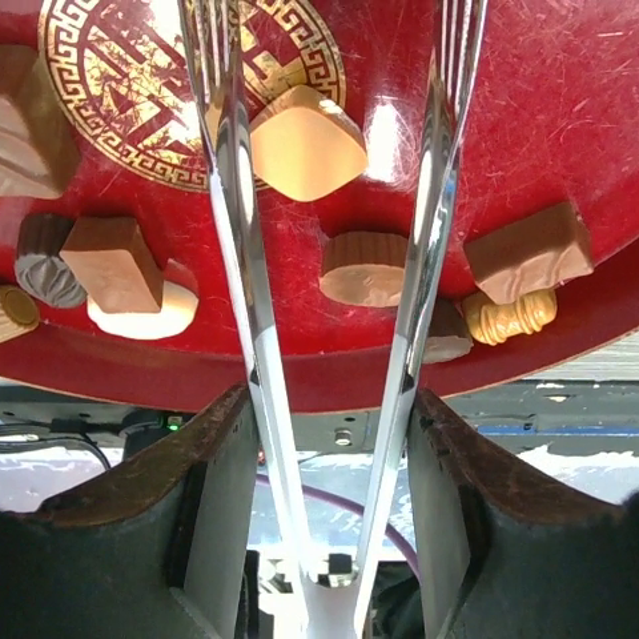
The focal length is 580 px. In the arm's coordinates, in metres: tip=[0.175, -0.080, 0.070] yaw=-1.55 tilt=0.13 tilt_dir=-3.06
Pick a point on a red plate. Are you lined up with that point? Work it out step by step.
Red plate: at (631, 89)
Spot straight below the gripper: (329, 264)
Offset right in the picture ≈ 0.073 m
Offset up in the picture ≈ 0.049 m
Picture right, in the arm's axes = (cos(yaw), sin(yaw)) = (cos(-1.55), sin(-1.55)) = (0.021, -1.000)
Picture up, in the arm's axes = (-sin(yaw), cos(yaw)) = (1.000, 0.021)
Move = offset right × picture right + offset up × picture up = 0.073 × (0.021, -1.000) + 0.049 × (1.000, 0.021) = (0.051, -0.072) m
New position = tip + move = (0.175, -0.080) + (0.051, -0.072) = (0.226, -0.152) m
Distance to move = √(0.051² + (-0.072)²) = 0.088 m
Lined up (within 0.02 m)? 0.088 ≥ 0.02, so no
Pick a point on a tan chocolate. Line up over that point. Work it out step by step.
Tan chocolate: at (105, 253)
Spot straight below the gripper: (329, 264)
Offset right in the picture ≈ -0.066 m
Offset up in the picture ≈ 0.005 m
Picture right, in the arm's axes = (cos(yaw), sin(yaw)) = (cos(-1.55), sin(-1.55)) = (0.021, -1.000)
Picture up, in the arm's axes = (-sin(yaw), cos(yaw)) = (1.000, 0.021)
Move = offset right × picture right + offset up × picture up = -0.066 × (0.021, -1.000) + 0.005 × (1.000, 0.021) = (0.004, 0.066) m
New position = tip + move = (0.175, -0.080) + (0.004, 0.066) = (0.179, -0.014) m
Distance to move = √(0.004² + 0.066²) = 0.066 m
Already lined up (within 0.02 m)? 0.066 ≥ 0.02, so no
